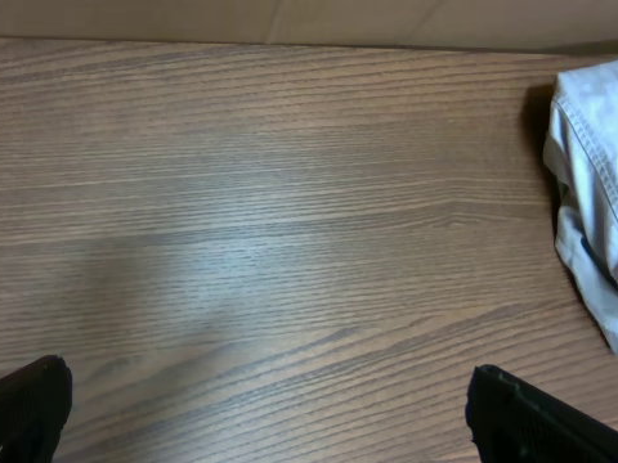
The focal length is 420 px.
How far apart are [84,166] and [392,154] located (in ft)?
0.870

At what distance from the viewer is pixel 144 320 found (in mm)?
311

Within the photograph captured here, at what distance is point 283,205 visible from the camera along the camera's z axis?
35.7 cm

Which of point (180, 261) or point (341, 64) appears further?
point (341, 64)

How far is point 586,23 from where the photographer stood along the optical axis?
16.92 inches

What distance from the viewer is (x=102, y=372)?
0.297 meters

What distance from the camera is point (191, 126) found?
34.2 cm

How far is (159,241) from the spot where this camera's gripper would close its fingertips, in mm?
253

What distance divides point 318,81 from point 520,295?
0.911 ft

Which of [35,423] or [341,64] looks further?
[341,64]

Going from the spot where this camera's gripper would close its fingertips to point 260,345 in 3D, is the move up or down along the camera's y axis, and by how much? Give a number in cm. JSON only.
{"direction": "down", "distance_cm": 5.8}

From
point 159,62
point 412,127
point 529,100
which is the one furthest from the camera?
point 529,100

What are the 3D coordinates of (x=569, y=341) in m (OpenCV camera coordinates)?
(0.251, 0.107, 0.425)

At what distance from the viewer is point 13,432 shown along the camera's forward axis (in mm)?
71

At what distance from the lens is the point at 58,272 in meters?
0.297

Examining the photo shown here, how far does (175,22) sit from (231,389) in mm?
293

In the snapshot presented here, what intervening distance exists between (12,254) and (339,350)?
0.871ft

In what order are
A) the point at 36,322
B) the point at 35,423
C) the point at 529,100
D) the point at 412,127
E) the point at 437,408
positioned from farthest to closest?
the point at 529,100
the point at 412,127
the point at 437,408
the point at 36,322
the point at 35,423

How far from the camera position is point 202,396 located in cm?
31.6

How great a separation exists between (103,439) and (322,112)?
1.043ft

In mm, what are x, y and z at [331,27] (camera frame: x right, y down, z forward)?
(19, -176, 364)

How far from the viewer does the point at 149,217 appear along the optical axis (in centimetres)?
32.2

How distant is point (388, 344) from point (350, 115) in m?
0.207

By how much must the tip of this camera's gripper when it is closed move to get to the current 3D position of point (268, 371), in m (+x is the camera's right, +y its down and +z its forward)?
(-0.024, 0.078, 0.239)

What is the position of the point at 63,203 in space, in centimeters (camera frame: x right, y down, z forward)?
(-18.8, -2.1, 30.4)

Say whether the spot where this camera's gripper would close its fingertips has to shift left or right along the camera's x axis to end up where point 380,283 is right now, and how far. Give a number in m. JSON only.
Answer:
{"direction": "right", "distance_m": 0.071}

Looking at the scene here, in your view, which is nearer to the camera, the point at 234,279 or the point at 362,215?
the point at 234,279
